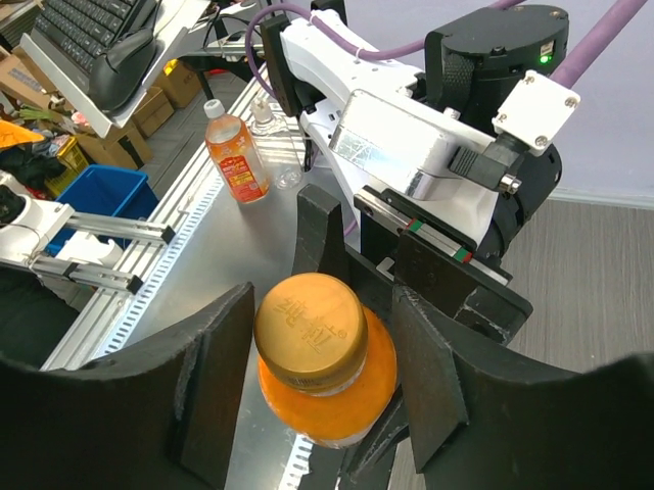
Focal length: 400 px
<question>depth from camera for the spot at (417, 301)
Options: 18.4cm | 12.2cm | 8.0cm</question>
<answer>12.2cm</answer>
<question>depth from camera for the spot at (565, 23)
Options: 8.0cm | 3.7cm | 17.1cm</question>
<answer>17.1cm</answer>
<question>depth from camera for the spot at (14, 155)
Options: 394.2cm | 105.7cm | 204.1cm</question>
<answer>204.1cm</answer>
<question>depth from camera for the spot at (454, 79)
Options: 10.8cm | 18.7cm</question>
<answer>18.7cm</answer>
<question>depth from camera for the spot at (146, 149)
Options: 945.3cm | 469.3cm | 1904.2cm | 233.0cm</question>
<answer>233.0cm</answer>
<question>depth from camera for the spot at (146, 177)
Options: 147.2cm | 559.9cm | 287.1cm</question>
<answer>147.2cm</answer>
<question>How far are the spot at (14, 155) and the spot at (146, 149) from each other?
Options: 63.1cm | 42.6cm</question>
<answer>63.1cm</answer>
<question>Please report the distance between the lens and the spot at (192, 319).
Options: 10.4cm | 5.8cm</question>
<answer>10.4cm</answer>
